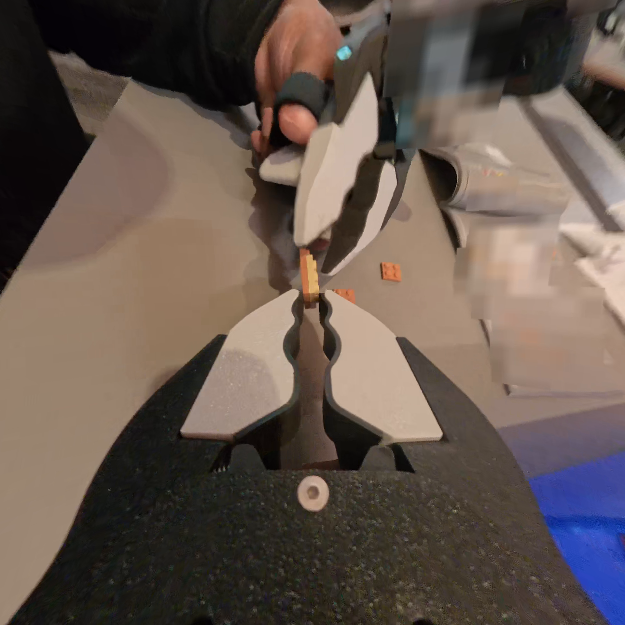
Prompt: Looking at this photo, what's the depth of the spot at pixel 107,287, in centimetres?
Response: 15.8cm

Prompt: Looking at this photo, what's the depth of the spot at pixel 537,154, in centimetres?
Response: 39.5cm

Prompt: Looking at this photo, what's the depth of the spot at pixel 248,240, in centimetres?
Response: 19.9cm

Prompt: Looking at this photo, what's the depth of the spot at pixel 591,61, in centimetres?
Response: 154.4cm

